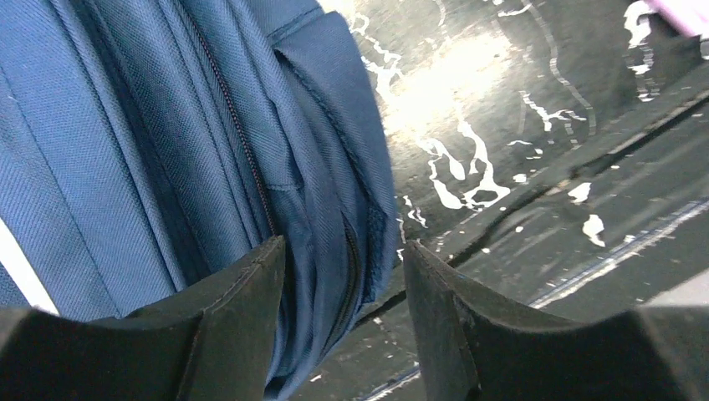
Q1. Depth-wise, which is further back, the point at (465, 265) or the point at (360, 109)?
A1. The point at (465, 265).

Q2. What distance is the point at (396, 362) from the camera at? A rough figure will do.
A2. Approximately 0.29 m.

Q3. am i right that the point at (629, 251) is further from camera than the point at (216, 252)
A3. Yep.

Q4. Estimate how far from the lens the point at (435, 144) is. A rough figure will do.
A4. Approximately 0.22 m.

Q5. Guess how far the point at (527, 186) is from the lens. A rough figure will do.
A5. Approximately 0.24 m.

Q6. So how far is the point at (629, 251) from the point at (360, 109)? A rough figure will do.
A6. Approximately 0.23 m.

Q7. What's the 3D distance the point at (435, 144) to the point at (465, 265)? A rough figure will do.
A7. Approximately 0.09 m.

